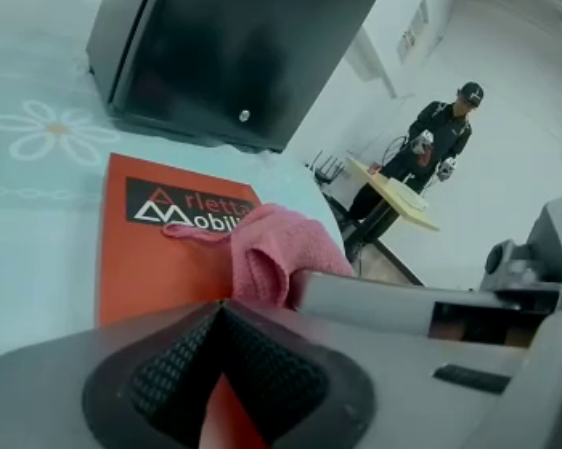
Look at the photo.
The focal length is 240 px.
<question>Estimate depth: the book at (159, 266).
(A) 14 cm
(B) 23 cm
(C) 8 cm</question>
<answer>A</answer>
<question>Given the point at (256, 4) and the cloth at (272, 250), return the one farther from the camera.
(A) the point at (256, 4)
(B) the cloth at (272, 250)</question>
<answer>A</answer>
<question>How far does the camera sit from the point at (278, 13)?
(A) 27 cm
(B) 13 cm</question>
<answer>A</answer>
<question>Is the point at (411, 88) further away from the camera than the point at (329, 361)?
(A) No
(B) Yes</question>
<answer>B</answer>
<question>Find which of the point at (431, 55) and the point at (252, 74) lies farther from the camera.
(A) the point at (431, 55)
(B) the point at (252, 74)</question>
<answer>A</answer>
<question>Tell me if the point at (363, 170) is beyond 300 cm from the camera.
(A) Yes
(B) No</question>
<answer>B</answer>
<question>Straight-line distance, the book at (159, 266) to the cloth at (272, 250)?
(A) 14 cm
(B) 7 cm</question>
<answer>B</answer>
